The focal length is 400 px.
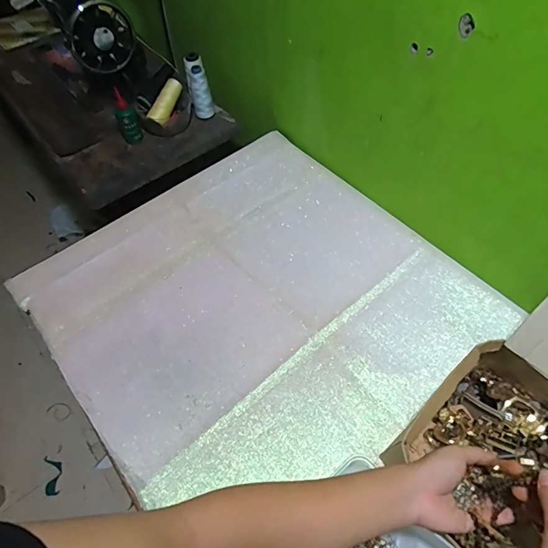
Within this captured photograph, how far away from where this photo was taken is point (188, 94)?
923 mm

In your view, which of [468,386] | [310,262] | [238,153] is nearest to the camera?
[468,386]

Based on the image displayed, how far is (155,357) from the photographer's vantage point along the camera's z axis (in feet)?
2.001

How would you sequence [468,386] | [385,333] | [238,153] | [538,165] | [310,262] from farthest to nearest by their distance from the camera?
[238,153]
[310,262]
[385,333]
[468,386]
[538,165]

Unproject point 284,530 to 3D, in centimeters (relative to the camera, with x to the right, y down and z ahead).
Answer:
(0.9, 21.4, 33.3)

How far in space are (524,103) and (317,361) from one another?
1.369 ft

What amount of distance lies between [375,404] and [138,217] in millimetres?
543

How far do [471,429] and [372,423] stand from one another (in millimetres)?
122

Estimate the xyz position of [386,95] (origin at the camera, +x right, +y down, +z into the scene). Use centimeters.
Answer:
(17.3, -27.5, 61.4)

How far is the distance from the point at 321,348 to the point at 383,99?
39.9 cm

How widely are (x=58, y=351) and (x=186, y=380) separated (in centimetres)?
22.0

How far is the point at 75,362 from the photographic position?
0.614 metres

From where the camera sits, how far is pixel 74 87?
101.4 cm

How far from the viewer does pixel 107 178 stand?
0.864m

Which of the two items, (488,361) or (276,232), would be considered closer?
(488,361)

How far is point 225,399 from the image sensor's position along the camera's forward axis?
22.52 inches

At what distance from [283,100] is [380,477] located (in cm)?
74.7

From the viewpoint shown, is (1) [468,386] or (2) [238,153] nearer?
(1) [468,386]

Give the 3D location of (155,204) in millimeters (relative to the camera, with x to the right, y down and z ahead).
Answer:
(-235, -137, 789)

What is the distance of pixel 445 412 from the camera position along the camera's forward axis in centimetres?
52.3

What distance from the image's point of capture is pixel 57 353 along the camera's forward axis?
63.2 cm

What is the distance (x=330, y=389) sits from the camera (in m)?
0.572

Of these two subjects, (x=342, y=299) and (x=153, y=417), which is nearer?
(x=153, y=417)
